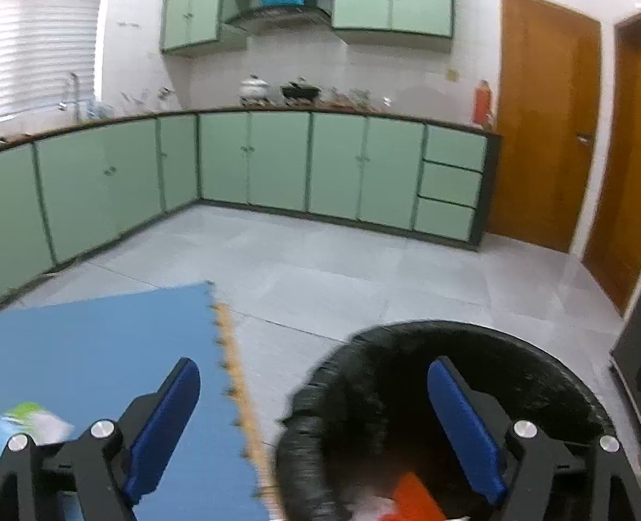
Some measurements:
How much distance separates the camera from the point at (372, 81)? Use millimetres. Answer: I'd say 2257 millimetres.
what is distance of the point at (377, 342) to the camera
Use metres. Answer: The point at (377, 342) sits about 0.34 metres away.
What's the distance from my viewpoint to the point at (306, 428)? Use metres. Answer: Somewhere near 0.23 metres.
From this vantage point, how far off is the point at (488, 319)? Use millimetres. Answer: About 1321 millimetres.
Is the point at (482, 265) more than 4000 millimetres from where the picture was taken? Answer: no
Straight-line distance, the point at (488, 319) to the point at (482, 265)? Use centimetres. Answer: About 60 centimetres.
